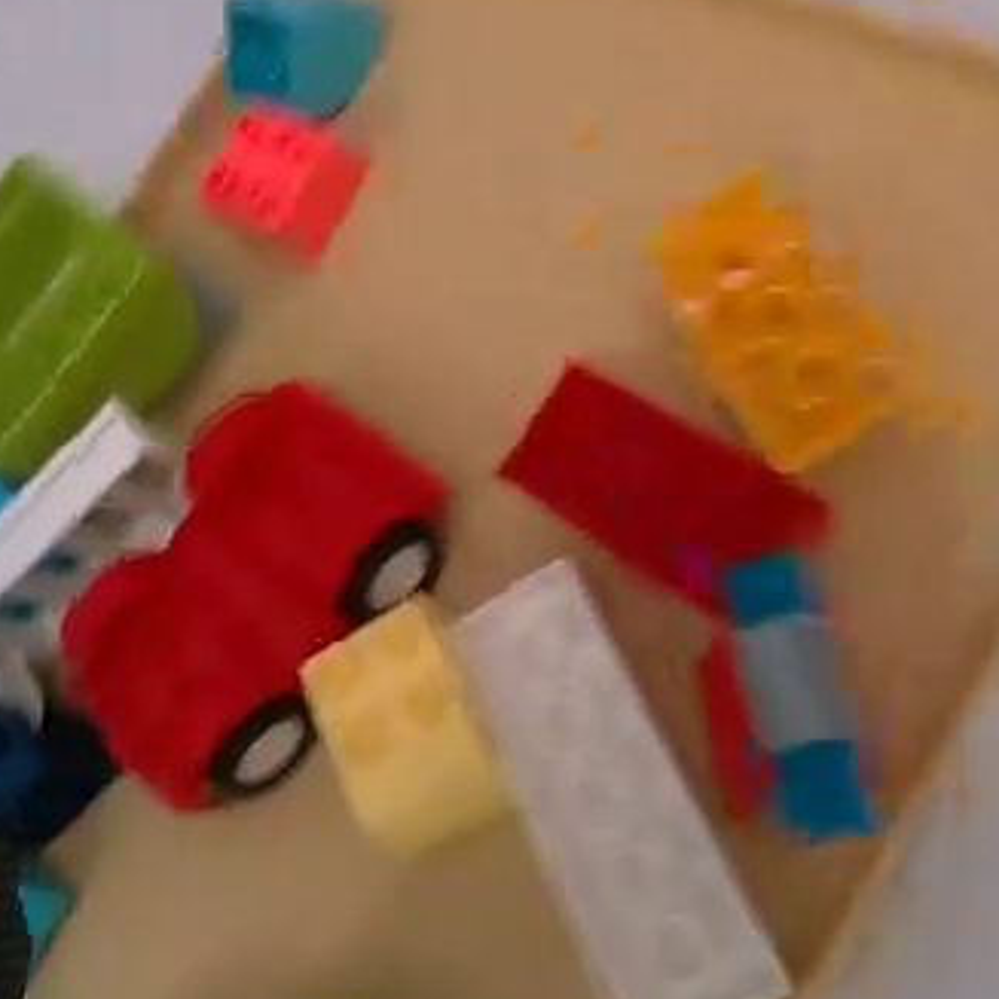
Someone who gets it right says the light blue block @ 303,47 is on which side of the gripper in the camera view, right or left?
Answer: left
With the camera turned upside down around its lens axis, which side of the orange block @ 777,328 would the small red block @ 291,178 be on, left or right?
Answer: right
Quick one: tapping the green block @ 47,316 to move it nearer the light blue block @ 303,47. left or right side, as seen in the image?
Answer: left
